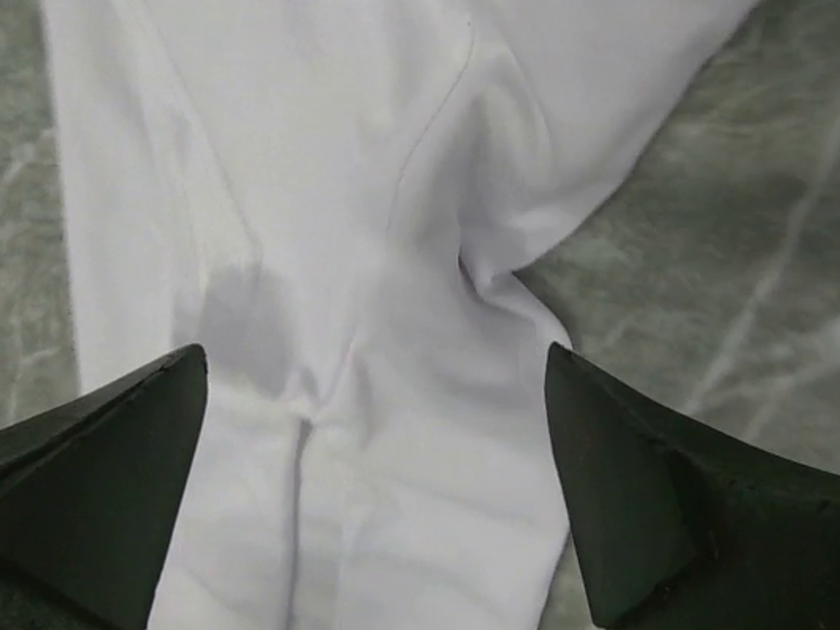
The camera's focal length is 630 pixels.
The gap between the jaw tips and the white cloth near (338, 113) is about 102 millimetres.
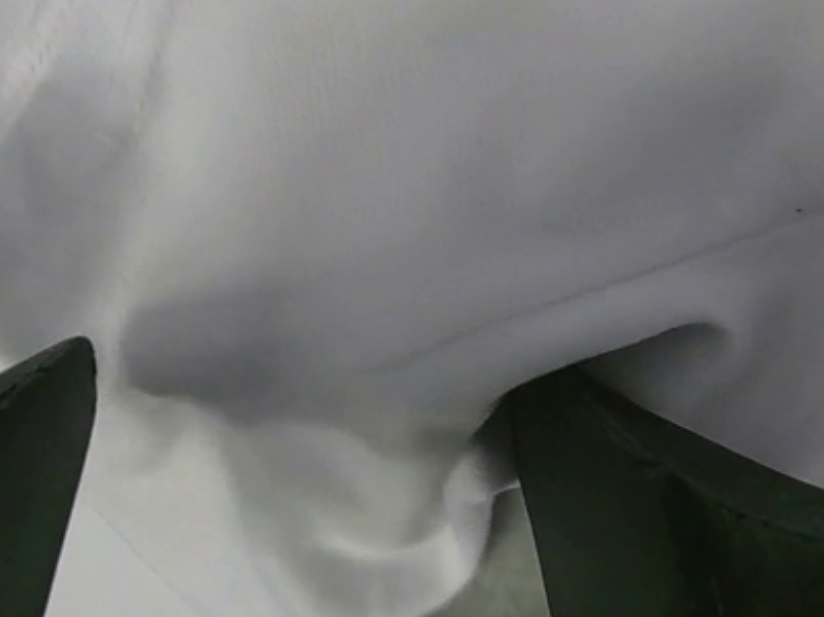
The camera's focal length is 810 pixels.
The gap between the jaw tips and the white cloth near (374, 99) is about 49 millimetres.
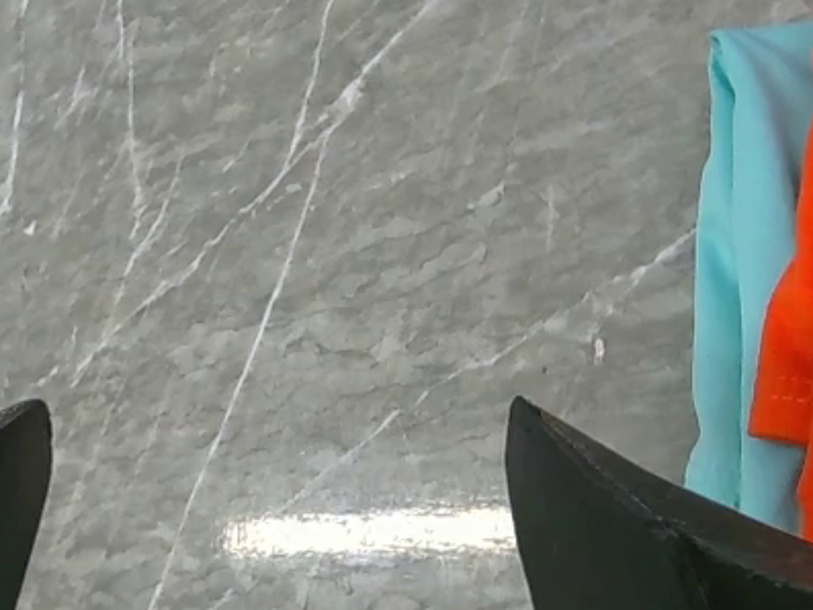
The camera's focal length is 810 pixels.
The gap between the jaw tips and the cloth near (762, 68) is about 231 millimetres.
